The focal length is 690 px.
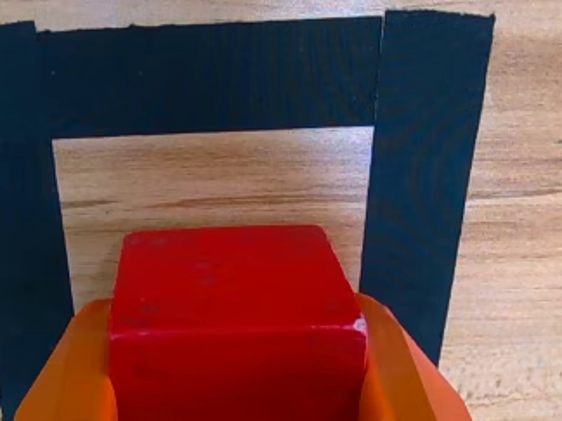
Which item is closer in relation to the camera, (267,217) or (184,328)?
(184,328)

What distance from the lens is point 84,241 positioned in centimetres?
13.8

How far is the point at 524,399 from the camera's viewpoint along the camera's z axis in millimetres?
165

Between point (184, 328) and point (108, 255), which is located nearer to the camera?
point (184, 328)

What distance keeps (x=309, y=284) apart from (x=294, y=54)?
0.142 ft

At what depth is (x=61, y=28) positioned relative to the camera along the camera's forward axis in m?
0.12

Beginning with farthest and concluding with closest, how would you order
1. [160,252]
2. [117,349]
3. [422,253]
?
[422,253], [160,252], [117,349]

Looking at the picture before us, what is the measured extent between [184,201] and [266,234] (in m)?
0.02

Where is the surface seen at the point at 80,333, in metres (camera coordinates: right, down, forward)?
(-0.036, 0.022, 0.118)

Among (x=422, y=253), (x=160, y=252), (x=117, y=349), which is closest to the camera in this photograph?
(x=117, y=349)

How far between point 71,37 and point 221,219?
4.5 cm

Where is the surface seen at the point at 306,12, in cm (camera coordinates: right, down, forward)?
(0.4, -3.5, 12.8)

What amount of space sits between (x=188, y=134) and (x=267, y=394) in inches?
2.08

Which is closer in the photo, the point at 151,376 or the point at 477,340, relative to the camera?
the point at 151,376

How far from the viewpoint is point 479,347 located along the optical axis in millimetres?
158

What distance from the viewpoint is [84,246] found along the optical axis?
139mm

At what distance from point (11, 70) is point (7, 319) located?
54 millimetres

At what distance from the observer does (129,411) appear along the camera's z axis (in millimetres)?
107

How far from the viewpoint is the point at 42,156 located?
13.1 cm

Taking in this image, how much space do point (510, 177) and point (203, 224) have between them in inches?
2.43

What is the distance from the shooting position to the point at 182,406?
108 millimetres

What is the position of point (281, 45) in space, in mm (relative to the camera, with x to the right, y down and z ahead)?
(0, -30, 129)

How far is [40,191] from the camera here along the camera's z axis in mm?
133
